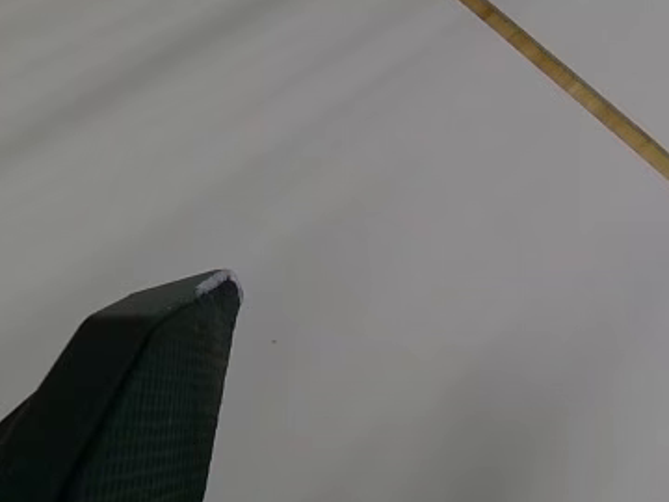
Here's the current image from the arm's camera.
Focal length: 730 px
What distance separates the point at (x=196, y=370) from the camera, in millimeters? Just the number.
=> 87
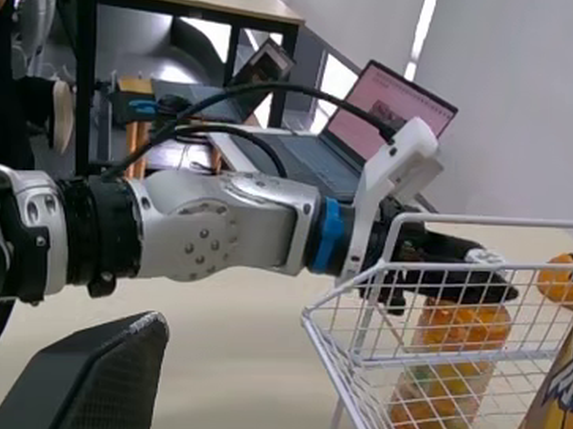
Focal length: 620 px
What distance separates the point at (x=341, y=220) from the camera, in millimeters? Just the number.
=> 386
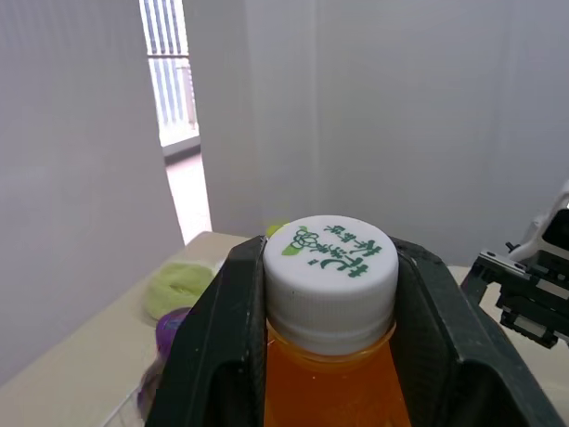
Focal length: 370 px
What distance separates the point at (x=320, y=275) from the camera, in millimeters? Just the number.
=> 75
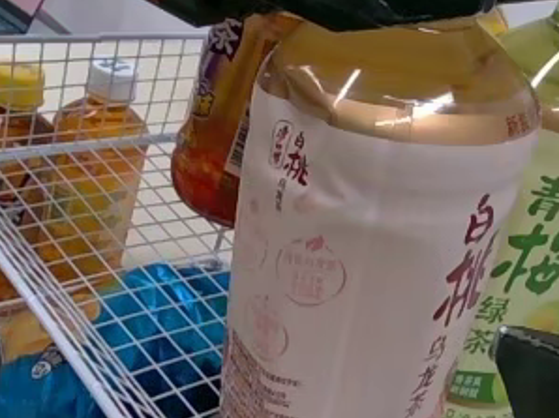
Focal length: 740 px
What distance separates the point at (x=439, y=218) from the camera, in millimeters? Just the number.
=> 159
